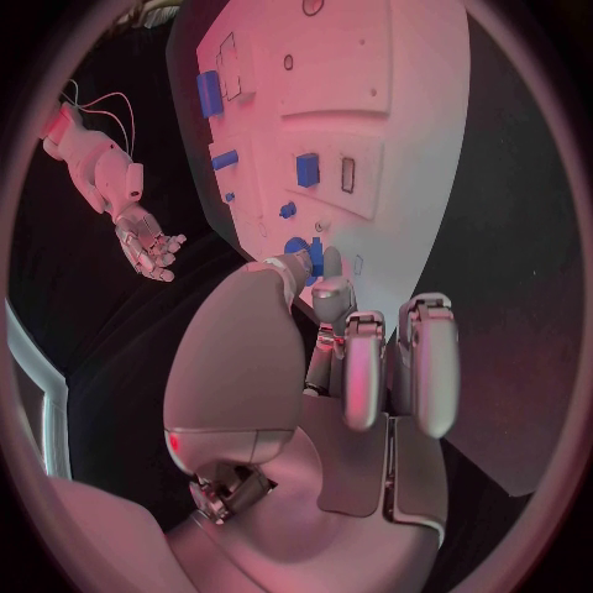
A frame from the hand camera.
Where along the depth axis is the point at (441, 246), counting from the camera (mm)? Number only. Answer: 107
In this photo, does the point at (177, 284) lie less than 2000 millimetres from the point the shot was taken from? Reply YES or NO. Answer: YES
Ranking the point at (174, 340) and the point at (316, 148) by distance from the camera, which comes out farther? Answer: point at (174, 340)
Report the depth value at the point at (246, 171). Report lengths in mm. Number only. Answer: 215
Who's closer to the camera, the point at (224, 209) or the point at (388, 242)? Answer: point at (388, 242)
